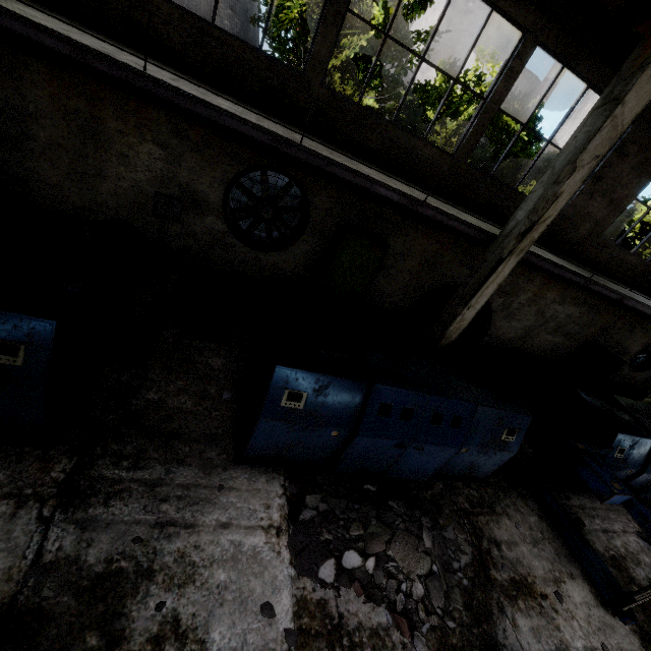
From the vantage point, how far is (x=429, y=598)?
4.37m

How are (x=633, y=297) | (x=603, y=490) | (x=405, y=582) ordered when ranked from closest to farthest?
(x=405, y=582) < (x=603, y=490) < (x=633, y=297)

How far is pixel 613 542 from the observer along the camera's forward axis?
276 inches

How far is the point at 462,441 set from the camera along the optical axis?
5688 millimetres

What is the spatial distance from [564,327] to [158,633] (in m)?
14.8

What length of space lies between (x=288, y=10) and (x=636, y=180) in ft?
39.1

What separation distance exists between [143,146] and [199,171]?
3.88ft

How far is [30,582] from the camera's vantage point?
318 centimetres

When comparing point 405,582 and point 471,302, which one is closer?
point 405,582

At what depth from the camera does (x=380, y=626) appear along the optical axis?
408 centimetres

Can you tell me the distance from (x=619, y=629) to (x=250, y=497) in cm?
657

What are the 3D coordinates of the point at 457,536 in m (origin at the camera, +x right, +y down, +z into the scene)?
(2.24, 3.59, 5.54)

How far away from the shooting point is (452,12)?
198 feet

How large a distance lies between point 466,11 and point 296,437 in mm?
84704

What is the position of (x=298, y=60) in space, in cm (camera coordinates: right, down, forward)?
(-117, -1150, 1412)

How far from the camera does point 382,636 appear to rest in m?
4.01

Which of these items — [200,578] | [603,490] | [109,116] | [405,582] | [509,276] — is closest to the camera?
[200,578]

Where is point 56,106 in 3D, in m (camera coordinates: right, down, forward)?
(-5.35, -4.36, 6.47)

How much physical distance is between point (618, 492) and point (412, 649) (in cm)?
428

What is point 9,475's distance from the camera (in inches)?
148

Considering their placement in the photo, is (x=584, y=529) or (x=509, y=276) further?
(x=509, y=276)

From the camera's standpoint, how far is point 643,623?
5.71 metres
